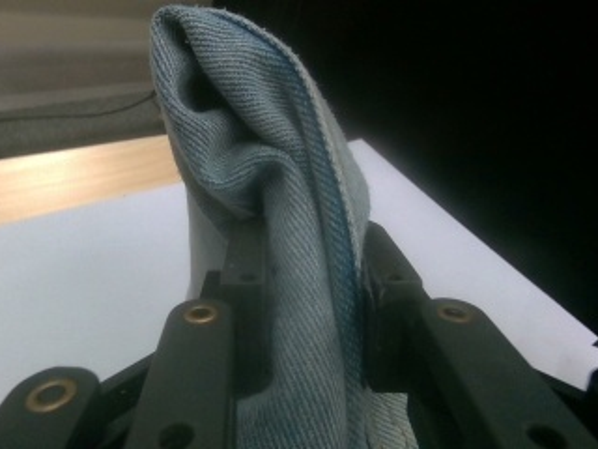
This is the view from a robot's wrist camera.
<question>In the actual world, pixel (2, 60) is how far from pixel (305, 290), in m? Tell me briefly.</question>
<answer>The distance of pixel (2, 60) from pixel (305, 290) is about 1.662 m.</answer>
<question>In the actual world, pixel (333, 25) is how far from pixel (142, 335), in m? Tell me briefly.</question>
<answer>The distance of pixel (333, 25) from pixel (142, 335) is about 1.257 m.</answer>
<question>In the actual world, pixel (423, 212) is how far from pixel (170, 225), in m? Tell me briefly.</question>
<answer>The distance of pixel (423, 212) from pixel (170, 225) is about 0.351 m.</answer>
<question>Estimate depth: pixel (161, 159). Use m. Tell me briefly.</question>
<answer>Relative to the camera, pixel (161, 159) sits at a depth of 0.465 m.</answer>
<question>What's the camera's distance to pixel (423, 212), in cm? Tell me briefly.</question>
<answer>Seen from the camera, pixel (423, 212) lies at a depth of 57.1 cm.</answer>
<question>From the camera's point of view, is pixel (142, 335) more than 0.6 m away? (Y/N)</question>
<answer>N</answer>
